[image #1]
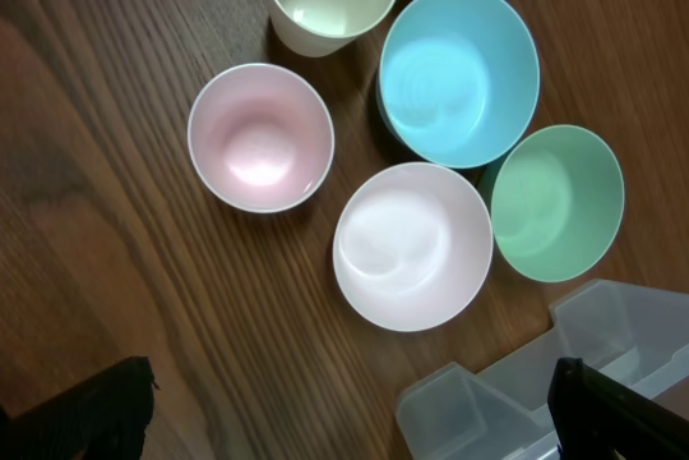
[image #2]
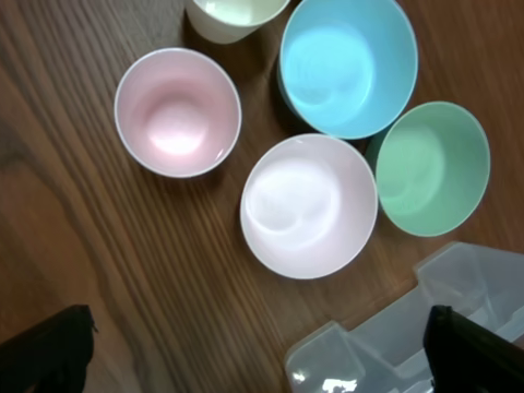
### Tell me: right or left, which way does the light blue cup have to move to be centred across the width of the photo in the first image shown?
Left

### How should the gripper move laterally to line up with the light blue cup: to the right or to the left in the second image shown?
Right

